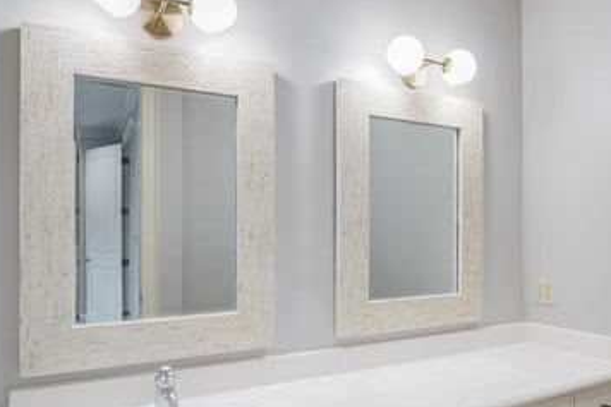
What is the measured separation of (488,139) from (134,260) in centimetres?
145

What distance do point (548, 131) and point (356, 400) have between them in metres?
1.39

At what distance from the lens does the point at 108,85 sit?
1.44 metres

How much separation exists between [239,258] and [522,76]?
4.92 feet

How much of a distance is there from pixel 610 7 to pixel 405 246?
1.18m

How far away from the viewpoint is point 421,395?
1.40 metres

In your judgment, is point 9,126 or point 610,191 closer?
point 9,126

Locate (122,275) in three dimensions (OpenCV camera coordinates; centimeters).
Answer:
(-50, 21, 142)

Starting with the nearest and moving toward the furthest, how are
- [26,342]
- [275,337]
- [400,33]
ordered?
[26,342]
[275,337]
[400,33]

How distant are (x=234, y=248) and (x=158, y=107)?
461 mm

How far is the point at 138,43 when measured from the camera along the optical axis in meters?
1.46

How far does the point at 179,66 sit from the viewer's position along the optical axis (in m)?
1.50

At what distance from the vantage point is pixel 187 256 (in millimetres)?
1498

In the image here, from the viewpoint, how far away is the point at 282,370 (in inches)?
61.2

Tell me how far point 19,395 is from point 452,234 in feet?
4.88

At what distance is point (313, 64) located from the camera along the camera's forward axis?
170 centimetres

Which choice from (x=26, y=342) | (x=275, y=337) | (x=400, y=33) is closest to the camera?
(x=26, y=342)

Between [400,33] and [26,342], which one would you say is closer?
[26,342]

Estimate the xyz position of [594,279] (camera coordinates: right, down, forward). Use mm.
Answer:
(1125, 294, 1772)

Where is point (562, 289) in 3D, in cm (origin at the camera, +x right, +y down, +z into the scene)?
(106, 36, 190)

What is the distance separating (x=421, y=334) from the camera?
182 cm

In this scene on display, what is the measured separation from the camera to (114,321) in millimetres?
1390
